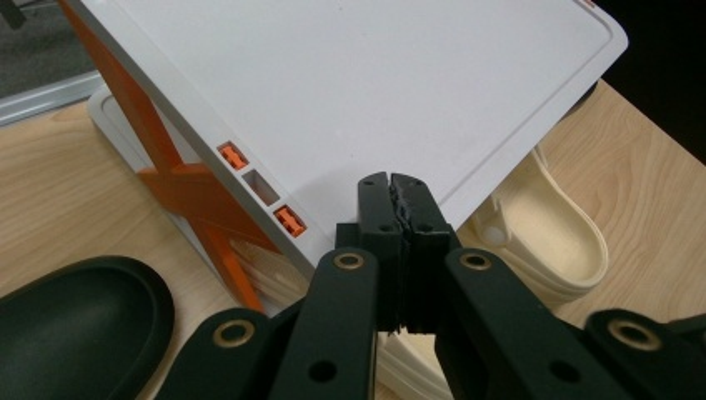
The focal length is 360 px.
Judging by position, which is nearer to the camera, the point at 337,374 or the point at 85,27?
the point at 337,374

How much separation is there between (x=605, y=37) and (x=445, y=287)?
0.21 m

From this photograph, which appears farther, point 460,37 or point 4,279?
point 4,279

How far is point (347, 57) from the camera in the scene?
14.2 cm

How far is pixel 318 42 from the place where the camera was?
141 mm

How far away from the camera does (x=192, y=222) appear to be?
0.20 m

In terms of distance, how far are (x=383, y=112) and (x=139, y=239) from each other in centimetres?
21.1

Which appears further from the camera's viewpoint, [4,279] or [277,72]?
[4,279]

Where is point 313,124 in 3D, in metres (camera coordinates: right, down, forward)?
(-0.013, -0.026, 0.123)

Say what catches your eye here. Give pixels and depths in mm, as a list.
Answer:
- white rack [375, 92]: 137 mm

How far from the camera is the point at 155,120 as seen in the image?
0.15m

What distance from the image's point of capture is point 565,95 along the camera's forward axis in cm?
16.7

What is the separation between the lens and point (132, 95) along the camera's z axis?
145 millimetres

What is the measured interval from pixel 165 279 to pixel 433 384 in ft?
0.63

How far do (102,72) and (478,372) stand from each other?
179mm

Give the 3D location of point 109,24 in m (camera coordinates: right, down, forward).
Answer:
(-0.080, -0.057, 0.117)

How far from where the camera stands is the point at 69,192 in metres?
0.26

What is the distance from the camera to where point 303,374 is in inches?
1.91
